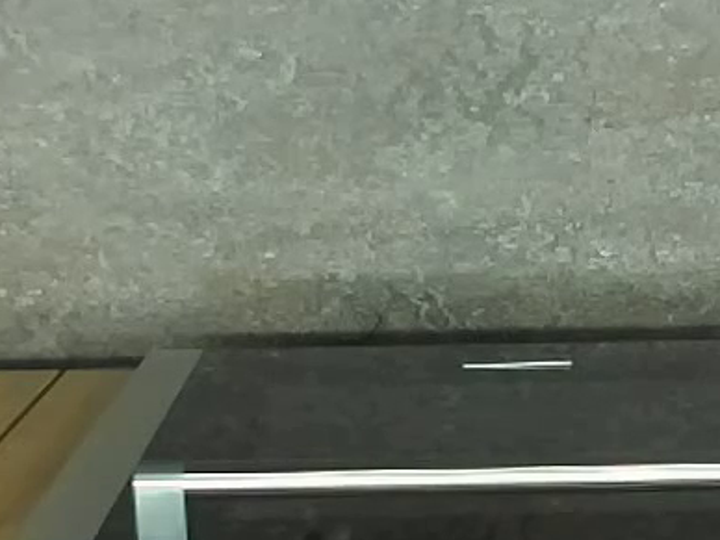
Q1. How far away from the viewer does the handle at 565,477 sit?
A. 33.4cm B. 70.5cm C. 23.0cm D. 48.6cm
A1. B.

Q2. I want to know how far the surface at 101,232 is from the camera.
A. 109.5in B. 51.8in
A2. B.

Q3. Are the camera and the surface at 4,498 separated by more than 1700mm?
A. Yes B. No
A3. B.

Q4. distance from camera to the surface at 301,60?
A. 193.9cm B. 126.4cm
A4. B.

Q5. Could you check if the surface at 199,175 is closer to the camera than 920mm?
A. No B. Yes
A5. A.

